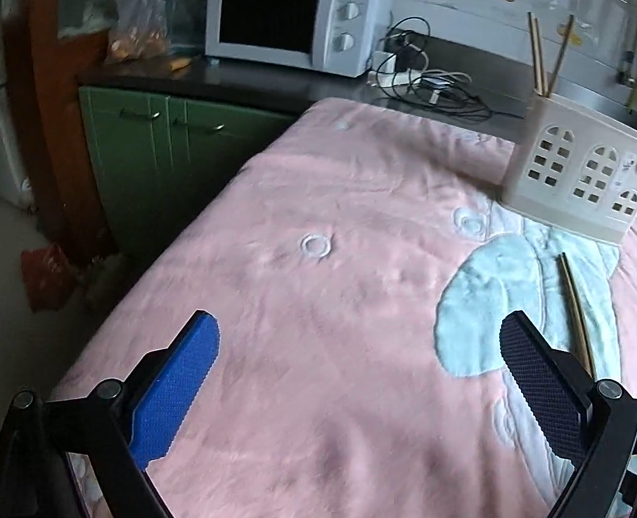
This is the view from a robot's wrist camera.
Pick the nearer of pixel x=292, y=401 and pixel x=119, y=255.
pixel x=292, y=401

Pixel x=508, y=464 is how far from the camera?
Roughly 169 mm from the viewpoint.

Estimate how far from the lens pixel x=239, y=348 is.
Depth: 223 mm.

